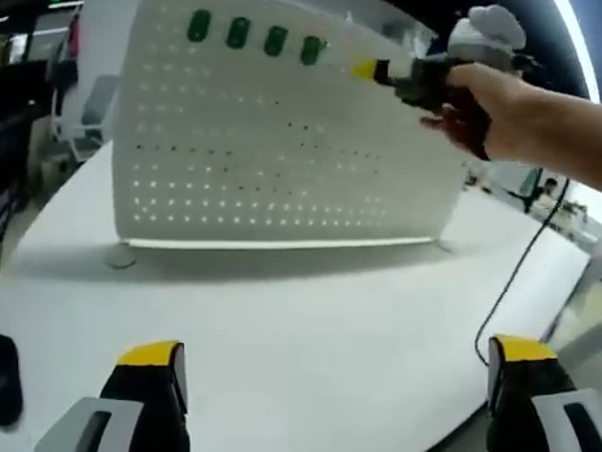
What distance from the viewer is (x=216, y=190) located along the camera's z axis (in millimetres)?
382

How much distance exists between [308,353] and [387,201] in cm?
34.2

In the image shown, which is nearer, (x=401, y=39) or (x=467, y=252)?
(x=467, y=252)

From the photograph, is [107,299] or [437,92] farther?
[107,299]

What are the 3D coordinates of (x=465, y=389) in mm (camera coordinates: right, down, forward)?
(192, 204, 250)

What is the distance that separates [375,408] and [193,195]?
1.147ft

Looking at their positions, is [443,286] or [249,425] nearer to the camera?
[249,425]

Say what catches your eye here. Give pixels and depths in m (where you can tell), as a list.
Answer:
- white perforated mounting plate [265,143]: 0.375 m
- white table [304,324]: 0.325 m
- black cable [515,273]

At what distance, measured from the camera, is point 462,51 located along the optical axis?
191 mm

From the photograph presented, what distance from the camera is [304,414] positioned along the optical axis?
0.700ft

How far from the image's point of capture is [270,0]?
0.270 meters

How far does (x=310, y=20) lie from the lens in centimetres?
30.1

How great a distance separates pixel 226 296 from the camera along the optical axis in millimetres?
338

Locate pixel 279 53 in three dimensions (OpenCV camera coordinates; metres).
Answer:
(-0.034, -0.226, 0.316)

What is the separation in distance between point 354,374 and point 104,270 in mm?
343

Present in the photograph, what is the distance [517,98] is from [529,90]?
0.55 inches

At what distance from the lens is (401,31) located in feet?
7.992

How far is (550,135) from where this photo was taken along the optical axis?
4.93 inches
